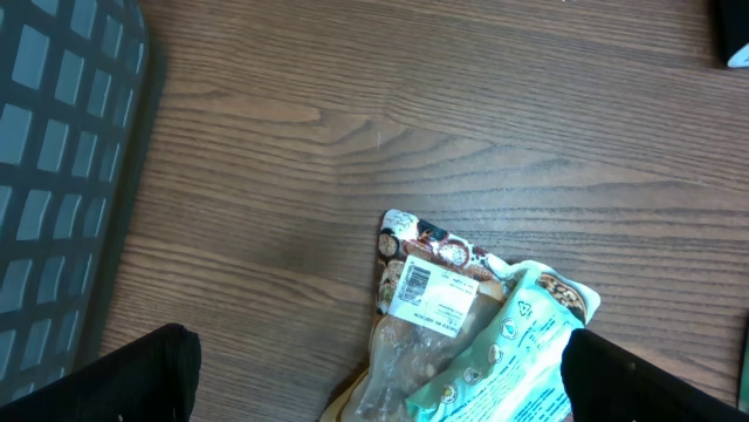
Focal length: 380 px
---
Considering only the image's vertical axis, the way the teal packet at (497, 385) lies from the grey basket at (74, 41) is down.
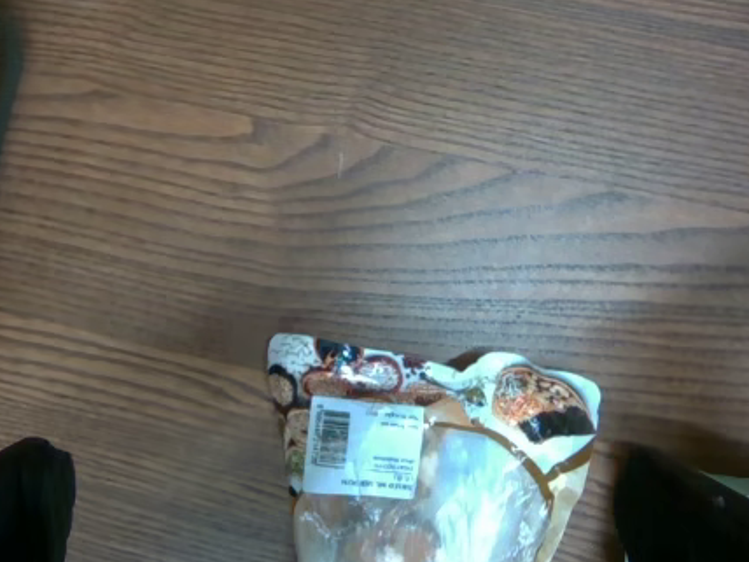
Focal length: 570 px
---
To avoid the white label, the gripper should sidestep left.
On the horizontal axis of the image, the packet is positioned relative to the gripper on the right.
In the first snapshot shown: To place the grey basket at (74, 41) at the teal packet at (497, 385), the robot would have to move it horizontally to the right in the image.
